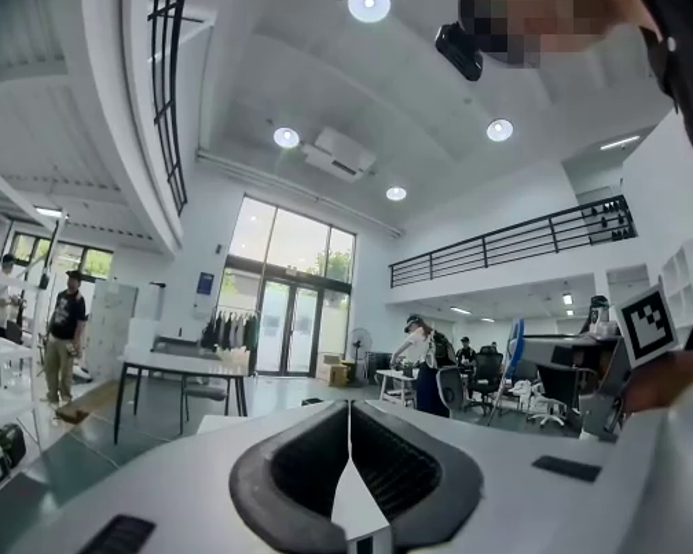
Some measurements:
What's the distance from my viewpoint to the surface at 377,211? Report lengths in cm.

670.4 cm, roughly.

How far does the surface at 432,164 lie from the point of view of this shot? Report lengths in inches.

Its depth is about 199.9 in.

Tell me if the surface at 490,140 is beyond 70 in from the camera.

yes

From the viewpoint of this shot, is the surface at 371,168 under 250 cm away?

no

